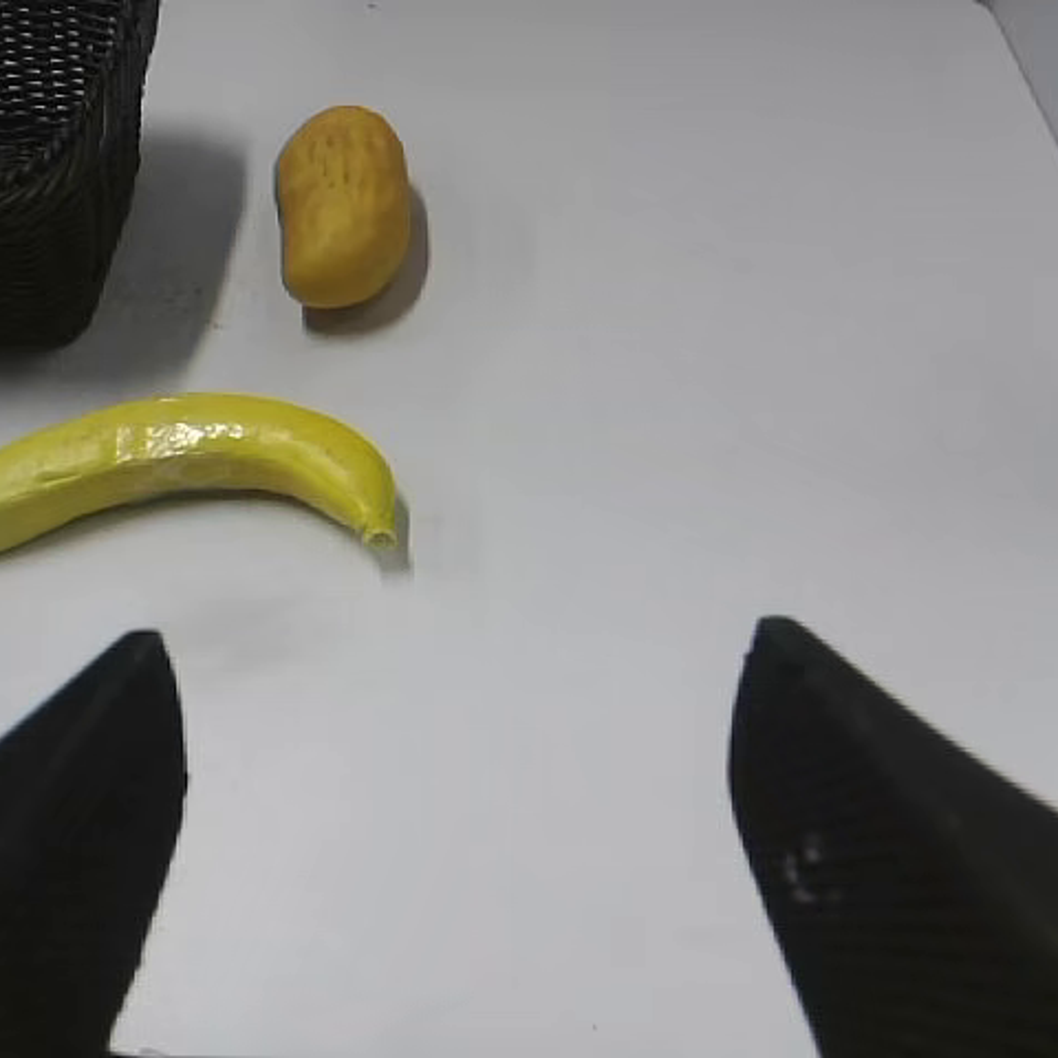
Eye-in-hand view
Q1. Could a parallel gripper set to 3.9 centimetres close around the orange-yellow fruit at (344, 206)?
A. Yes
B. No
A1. B. No

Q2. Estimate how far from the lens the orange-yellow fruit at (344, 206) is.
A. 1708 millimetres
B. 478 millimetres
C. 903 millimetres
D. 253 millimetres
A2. B. 478 millimetres

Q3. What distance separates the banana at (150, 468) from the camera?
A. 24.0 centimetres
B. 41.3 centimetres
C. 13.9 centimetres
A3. B. 41.3 centimetres

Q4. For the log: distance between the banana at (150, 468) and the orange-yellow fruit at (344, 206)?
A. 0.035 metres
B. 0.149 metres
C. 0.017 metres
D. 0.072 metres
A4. B. 0.149 metres

